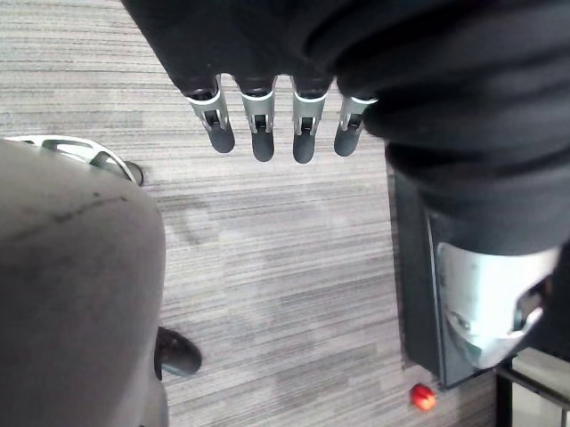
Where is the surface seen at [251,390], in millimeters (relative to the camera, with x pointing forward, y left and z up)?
(625, 97, -385)

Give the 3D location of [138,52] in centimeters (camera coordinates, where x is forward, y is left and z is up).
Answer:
(52.2, 29.9, 32.5)

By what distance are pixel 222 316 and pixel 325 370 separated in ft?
0.997

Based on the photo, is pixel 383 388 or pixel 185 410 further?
pixel 383 388

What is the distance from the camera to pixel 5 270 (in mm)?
88

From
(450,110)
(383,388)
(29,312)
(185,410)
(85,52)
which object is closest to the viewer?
(450,110)

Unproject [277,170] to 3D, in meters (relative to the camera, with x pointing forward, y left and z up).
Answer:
(0.630, 0.038, 0.120)

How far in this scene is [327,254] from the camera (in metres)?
0.675

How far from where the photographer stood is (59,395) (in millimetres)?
94

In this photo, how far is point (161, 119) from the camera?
54.2cm

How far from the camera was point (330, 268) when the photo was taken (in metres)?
0.680

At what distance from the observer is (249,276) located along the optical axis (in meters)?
0.616

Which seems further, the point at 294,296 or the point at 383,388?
the point at 383,388

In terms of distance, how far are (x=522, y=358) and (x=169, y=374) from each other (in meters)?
0.926

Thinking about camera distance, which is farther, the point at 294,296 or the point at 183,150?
the point at 294,296

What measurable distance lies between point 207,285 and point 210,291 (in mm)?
16

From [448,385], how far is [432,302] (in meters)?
0.207

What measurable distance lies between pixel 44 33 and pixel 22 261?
0.622 m

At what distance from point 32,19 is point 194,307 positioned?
0.606 m

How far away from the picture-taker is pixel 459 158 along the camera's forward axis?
2.51 inches

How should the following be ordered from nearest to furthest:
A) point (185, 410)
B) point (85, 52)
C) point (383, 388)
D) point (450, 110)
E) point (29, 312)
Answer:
point (450, 110), point (29, 312), point (85, 52), point (185, 410), point (383, 388)

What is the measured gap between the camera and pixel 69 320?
10.2 centimetres

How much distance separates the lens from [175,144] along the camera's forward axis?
554 mm
